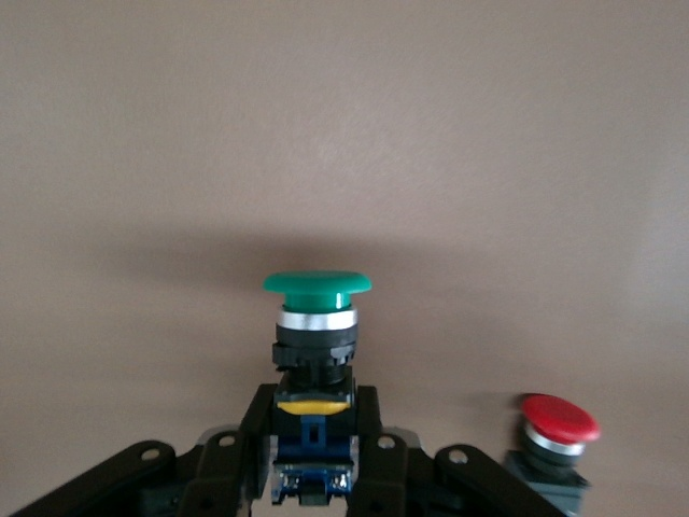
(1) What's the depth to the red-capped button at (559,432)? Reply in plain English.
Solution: Roughly 22.0 cm from the viewpoint.
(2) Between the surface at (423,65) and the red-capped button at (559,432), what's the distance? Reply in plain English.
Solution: Estimated: 20.8 cm.
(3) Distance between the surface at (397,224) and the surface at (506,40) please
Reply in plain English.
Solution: It comes to 11.2 cm.
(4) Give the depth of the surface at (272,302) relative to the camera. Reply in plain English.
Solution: Close to 23.7 cm.
